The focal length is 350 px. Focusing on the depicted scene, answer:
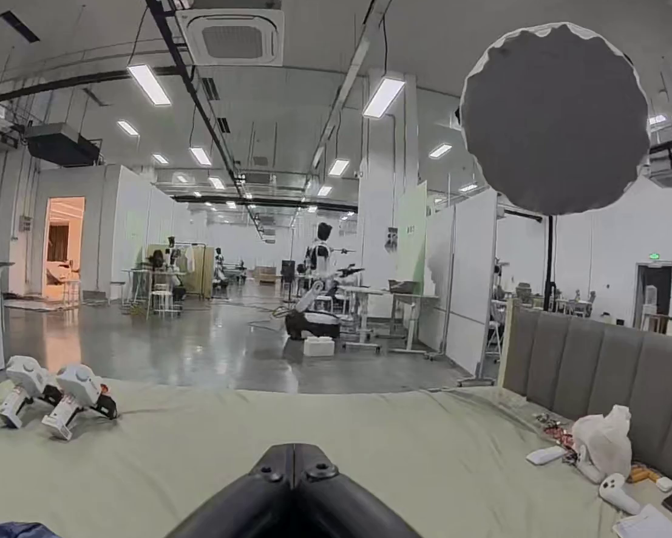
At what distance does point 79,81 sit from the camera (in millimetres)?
3785

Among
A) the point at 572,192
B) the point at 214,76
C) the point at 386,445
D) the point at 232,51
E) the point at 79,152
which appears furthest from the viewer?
the point at 214,76

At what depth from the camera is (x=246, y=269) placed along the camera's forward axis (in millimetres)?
7204

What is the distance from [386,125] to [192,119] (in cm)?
410.2

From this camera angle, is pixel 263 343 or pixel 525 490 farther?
pixel 263 343

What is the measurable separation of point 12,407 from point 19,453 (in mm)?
181

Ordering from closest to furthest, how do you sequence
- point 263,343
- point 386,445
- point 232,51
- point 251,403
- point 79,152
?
point 386,445, point 251,403, point 232,51, point 263,343, point 79,152

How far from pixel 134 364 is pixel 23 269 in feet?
17.315

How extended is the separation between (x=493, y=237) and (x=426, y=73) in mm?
4851

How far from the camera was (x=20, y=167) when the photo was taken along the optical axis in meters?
4.903

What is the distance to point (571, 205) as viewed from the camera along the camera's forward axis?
1298 mm

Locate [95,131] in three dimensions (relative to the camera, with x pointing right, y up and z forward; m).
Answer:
(-5.061, 3.142, 5.862)

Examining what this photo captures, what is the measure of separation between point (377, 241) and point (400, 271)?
1681 millimetres

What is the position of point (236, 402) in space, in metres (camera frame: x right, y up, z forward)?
(-0.318, -0.435, 1.025)

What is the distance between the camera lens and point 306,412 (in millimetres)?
1019

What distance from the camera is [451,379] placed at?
9.822 ft

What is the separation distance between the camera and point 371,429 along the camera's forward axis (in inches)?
36.45

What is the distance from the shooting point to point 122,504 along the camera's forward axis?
43.7 cm

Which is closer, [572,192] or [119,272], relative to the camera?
[572,192]

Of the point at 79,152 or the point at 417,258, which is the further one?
the point at 79,152

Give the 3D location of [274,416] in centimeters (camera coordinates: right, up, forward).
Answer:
(-17.9, -44.3, 95.3)

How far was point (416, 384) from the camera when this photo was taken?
2.851 m

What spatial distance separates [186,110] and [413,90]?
4.690 meters
